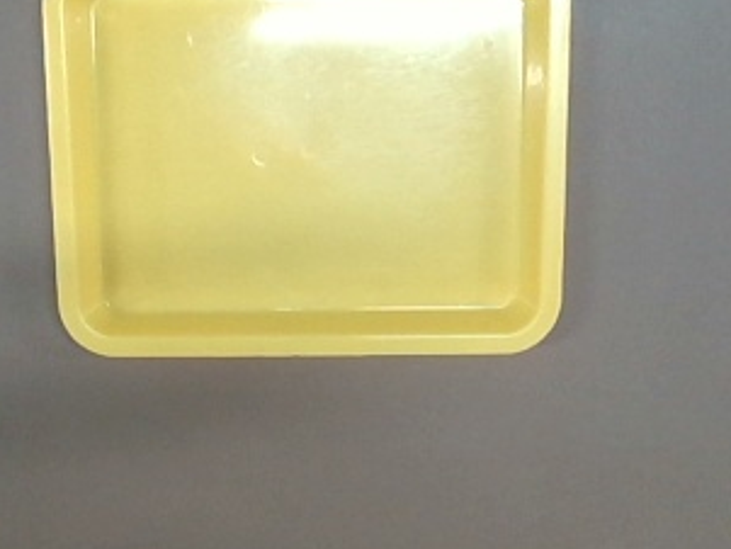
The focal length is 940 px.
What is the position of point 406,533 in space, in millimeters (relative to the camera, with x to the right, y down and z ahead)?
(29, 185, 680)

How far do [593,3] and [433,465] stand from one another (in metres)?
0.331

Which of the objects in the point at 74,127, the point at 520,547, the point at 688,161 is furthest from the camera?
the point at 520,547

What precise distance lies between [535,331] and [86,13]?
360 millimetres

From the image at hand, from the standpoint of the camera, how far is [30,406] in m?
0.653

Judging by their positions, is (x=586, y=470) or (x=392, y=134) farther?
(x=586, y=470)

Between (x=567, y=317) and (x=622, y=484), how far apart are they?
129 mm

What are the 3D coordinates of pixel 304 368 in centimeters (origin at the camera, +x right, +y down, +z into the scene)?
(-4.3, 6.5, 65.4)

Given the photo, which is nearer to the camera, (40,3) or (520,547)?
(40,3)

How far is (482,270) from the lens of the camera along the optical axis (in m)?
0.646

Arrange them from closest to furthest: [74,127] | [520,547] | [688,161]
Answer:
[74,127] → [688,161] → [520,547]

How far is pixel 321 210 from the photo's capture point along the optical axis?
2.080 ft

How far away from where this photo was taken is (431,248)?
2.106 ft

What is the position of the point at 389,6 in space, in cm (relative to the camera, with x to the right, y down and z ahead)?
(1.5, -17.5, 61.0)

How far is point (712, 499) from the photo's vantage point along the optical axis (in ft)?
2.241

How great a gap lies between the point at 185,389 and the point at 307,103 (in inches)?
8.48

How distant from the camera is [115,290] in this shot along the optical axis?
63.9cm

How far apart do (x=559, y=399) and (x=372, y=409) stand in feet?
0.427

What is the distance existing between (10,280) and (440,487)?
33.4 centimetres

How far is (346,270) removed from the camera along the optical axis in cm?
64.2

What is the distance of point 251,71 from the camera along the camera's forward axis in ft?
2.015

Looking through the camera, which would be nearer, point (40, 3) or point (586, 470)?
point (40, 3)

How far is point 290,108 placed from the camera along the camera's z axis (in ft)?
2.034
